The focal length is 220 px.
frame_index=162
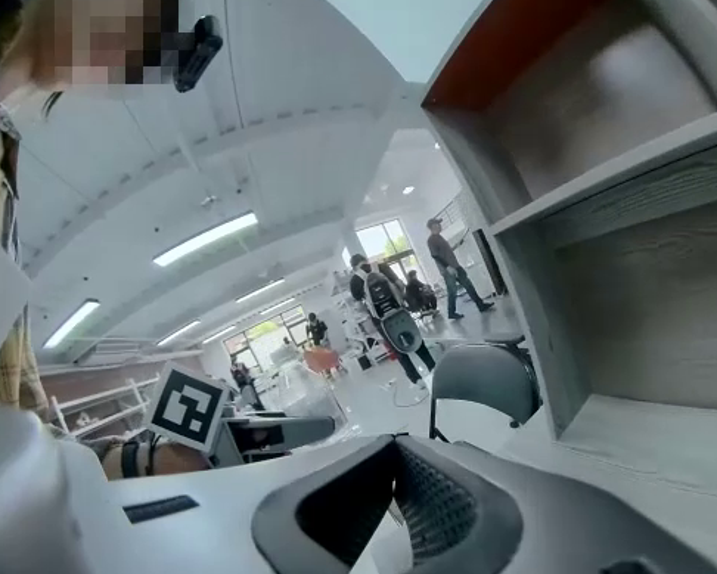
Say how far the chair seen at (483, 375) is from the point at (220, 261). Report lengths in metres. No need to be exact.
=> 3.8
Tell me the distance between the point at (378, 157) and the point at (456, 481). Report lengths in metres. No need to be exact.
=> 3.3
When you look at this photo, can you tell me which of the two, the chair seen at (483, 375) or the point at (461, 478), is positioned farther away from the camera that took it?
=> chair seen at (483, 375)
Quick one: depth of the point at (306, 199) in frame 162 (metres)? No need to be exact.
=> 3.2
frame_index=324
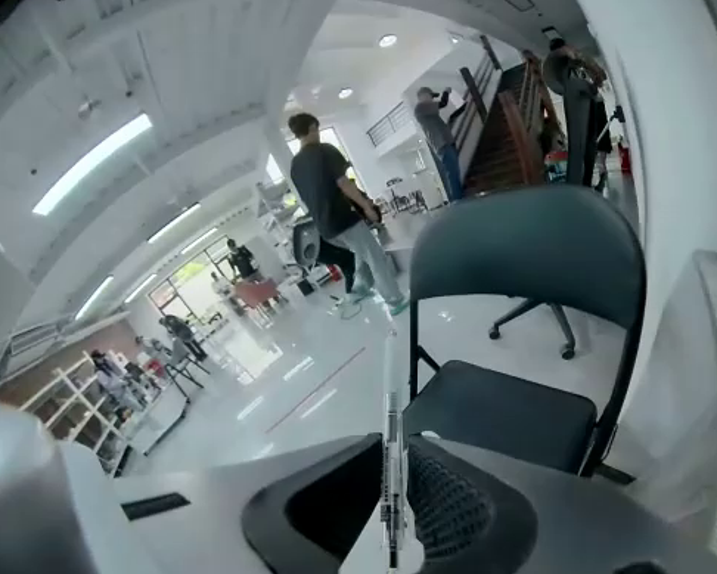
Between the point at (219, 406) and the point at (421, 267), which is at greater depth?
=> point at (219, 406)
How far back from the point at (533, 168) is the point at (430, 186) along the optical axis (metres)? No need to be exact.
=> 1.5
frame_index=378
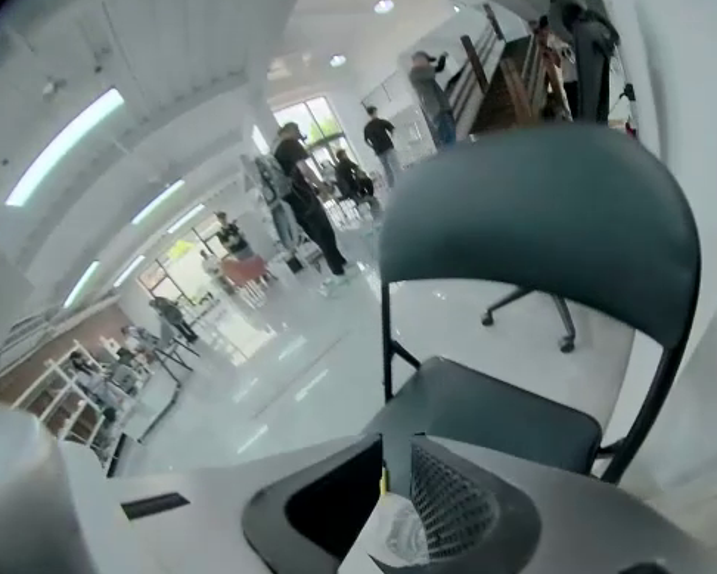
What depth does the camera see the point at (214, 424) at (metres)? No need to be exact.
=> 1.5
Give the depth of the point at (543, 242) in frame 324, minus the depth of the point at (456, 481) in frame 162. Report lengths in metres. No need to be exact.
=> 0.2
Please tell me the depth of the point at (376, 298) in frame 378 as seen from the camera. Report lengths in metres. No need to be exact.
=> 1.7
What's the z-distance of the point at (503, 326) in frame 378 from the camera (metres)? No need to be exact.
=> 0.9
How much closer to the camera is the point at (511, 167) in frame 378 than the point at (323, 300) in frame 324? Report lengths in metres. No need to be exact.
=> 2.9
